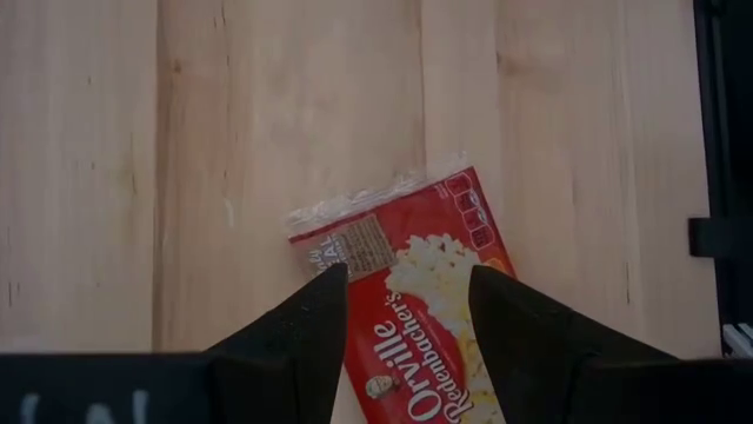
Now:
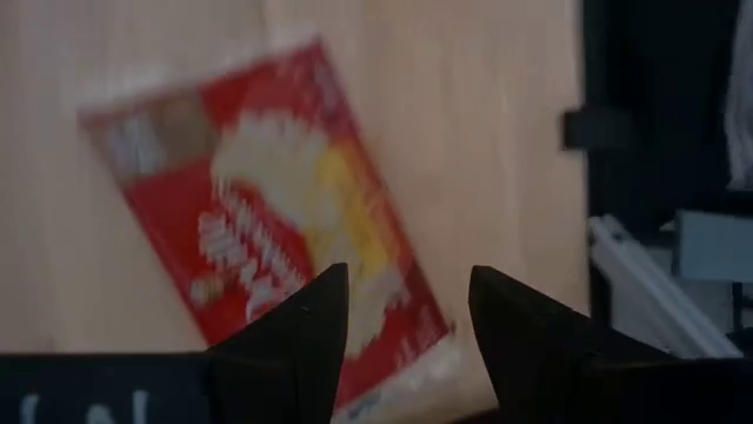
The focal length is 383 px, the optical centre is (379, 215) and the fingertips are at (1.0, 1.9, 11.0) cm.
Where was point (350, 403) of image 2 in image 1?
out of view
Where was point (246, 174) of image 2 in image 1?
[413, 288]
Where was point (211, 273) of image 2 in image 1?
[383, 373]
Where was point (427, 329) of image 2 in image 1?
out of view
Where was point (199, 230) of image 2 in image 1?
[375, 334]
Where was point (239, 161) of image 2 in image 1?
[408, 275]
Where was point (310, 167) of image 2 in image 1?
[465, 280]
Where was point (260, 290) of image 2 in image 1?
[420, 390]
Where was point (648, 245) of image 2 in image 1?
out of view
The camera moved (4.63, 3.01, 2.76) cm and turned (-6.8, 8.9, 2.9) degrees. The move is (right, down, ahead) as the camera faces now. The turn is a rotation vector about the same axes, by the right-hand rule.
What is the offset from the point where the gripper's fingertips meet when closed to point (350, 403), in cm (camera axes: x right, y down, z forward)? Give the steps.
In image 1: out of view, so can't triangulate
Depth ~ 19.3 cm
Right of the camera = (x - centre x) * depth / focal length = (350 - 379) * 19.3 / 383 = -1.5 cm
Down from the camera = (y - centre y) * depth / focal length = (403 - 215) * 19.3 / 383 = 9.5 cm
From the fingertips = (right, down, depth) - fingertips = (-1.5, 9.5, 19.3) - (1.0, 1.9, 11.0) = (-2.5, 7.6, 8.3) cm
If I closed now, would that point be between the fingertips? no
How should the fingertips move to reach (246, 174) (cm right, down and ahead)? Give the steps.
In image 1: (413, 288)
Lens distortion: small
Without the rotation = (413, 288) rotated by (6.8, -8.9, -2.9) degrees = (356, 241)
Disparity in x = 356 - 246 = 110 px
Pixels from centre = 356 - 379 = -23 px
Depth = (focal length * move right - pixels from centre * move ahead) / disparity = (383 * 4.63 - (-23) * 2.76) / 110 = (1773.29 - (-63.48)) / 110 = 1836.77 / 110 = 16.7 cm
Right of the camera = (x - centre x) * depth / focal length = (246 - 379) * 16.7 / 383 = -5.8 cm
Down from the camera = (y - centre y) * depth / focal length = (174 - 215) * 16.7 / 383 = -1.8 cm
From the fingertips = (right, down, depth) - fingertips = (-5.8, -1.8, 16.7) - (1.0, 1.9, 11.0) = (-6.8, -3.7, 5.7) cm
If I closed now, would that point be between the fingertips? no
